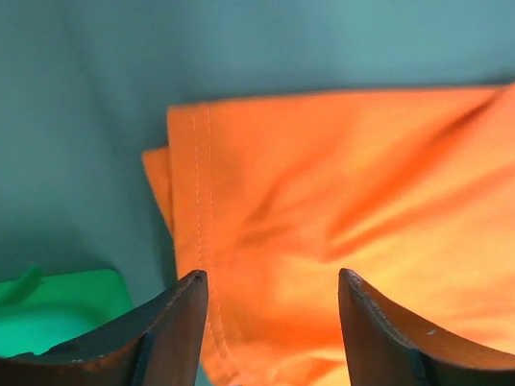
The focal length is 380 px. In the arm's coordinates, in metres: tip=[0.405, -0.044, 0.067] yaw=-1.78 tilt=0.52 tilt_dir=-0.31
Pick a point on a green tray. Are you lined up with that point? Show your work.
Green tray: at (28, 314)
Where the gripper would land: (267, 242)
Offset right in the picture ≈ -0.091 m
Offset up in the picture ≈ -0.006 m
Picture right, in the arm's axes = (cos(yaw), sin(yaw)) = (cos(-1.78), sin(-1.78)) = (-0.208, -0.978)
Picture up, in the arm's axes = (-sin(yaw), cos(yaw)) = (0.978, -0.208)
Move = offset right * picture right + offset up * picture up = -0.091 * (-0.208, -0.978) + (-0.006) * (0.978, -0.208) = (0.013, 0.090) m
Target = tip + move = (0.405, -0.044) + (0.013, 0.090) = (0.418, 0.046) m
Distance to move = sqrt(0.013^2 + 0.090^2) = 0.091 m
Lined up (within 0.02 m)? 0.091 >= 0.02, so no
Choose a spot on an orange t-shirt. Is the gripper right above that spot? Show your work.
Orange t-shirt: at (433, 192)
Where the gripper would land: (267, 242)
Offset right in the picture ≈ 0.083 m
Offset up in the picture ≈ 0.023 m
Picture right, in the arm's axes = (cos(yaw), sin(yaw)) = (cos(-1.78), sin(-1.78)) = (-0.208, -0.978)
Picture up, in the arm's axes = (-sin(yaw), cos(yaw)) = (0.978, -0.208)
Move = offset right * picture right + offset up * picture up = 0.083 * (-0.208, -0.978) + 0.023 * (0.978, -0.208) = (0.005, -0.086) m
Target = tip + move = (0.405, -0.044) + (0.005, -0.086) = (0.410, -0.130) m
Distance to move = sqrt(0.005^2 + (-0.086)^2) = 0.086 m
Lined up (within 0.02 m)? 0.086 >= 0.02, so no
